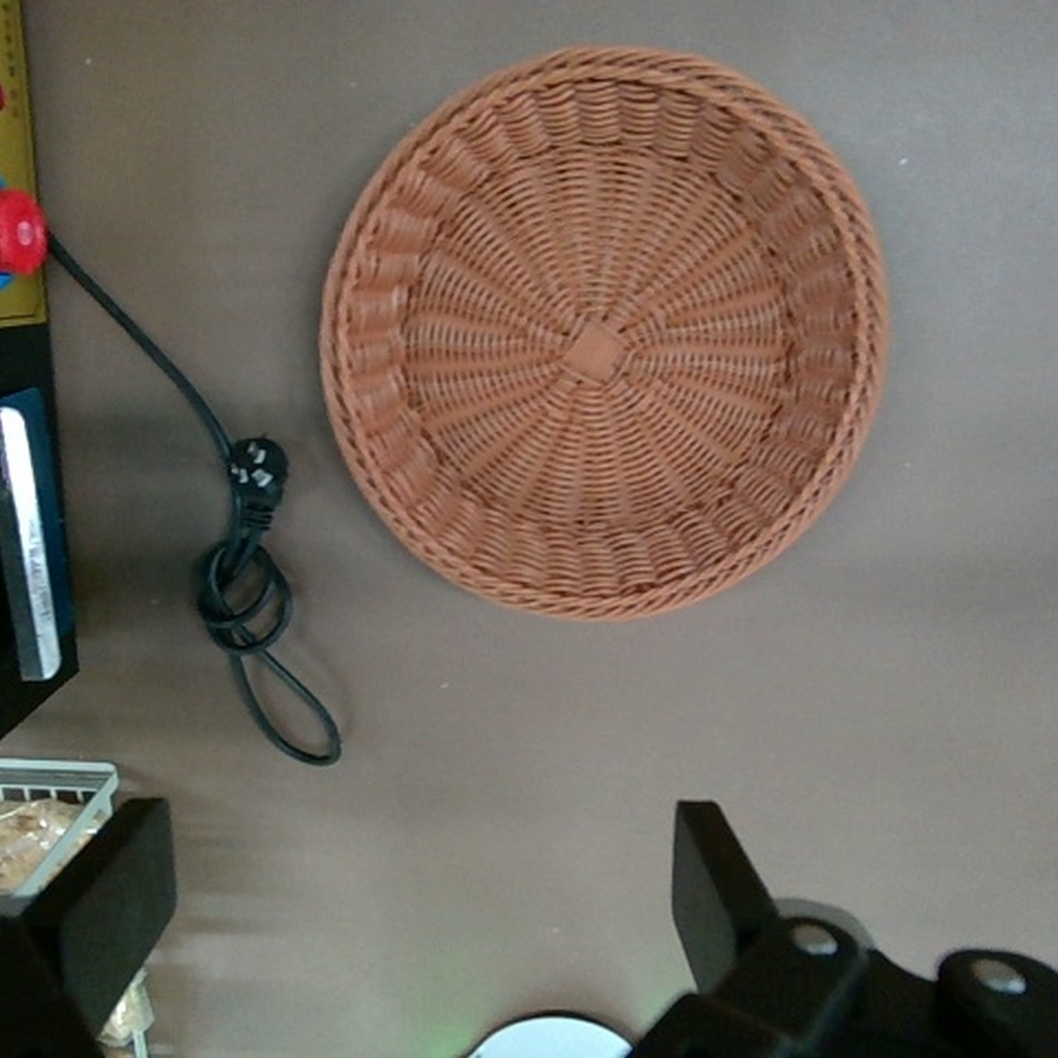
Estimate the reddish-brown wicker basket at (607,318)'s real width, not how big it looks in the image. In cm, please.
29.1 cm
